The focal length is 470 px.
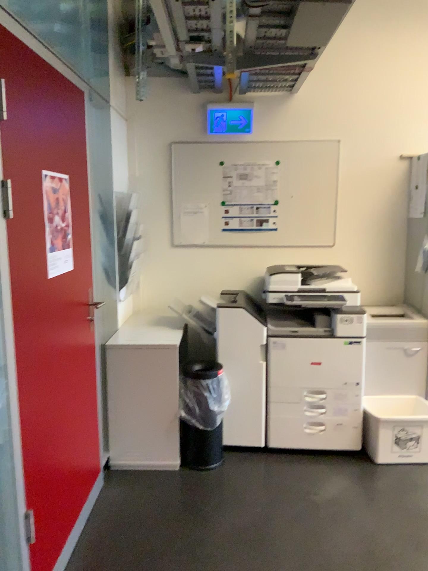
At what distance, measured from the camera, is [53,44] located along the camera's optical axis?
2842 mm

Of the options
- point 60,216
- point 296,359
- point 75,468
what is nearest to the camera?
point 60,216

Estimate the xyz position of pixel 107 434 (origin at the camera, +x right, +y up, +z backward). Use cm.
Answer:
(-63, -92, -280)

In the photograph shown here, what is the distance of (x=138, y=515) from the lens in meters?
2.41

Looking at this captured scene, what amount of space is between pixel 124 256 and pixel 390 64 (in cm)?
226

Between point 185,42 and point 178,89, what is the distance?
1059 millimetres

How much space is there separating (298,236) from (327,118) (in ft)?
2.81

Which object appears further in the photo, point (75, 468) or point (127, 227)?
point (127, 227)

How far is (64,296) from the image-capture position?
208 cm

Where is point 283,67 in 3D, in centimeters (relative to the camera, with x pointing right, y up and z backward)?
(37, 112, -250)

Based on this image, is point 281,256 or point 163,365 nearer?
point 163,365

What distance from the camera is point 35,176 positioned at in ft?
5.68

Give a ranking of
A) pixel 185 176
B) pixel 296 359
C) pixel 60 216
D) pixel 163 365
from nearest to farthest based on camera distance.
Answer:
pixel 60 216 → pixel 163 365 → pixel 296 359 → pixel 185 176

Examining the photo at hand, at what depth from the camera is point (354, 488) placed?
2627 mm

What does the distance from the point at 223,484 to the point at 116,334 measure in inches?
41.8

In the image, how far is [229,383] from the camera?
2.96 m

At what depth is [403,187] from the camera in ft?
11.2

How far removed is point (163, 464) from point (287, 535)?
0.86 metres

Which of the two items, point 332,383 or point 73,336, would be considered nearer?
point 73,336

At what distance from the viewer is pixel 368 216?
346 cm

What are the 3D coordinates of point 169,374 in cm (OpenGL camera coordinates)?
(-25, -55, -275)

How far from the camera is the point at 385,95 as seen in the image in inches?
131

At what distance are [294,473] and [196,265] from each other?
61.8 inches
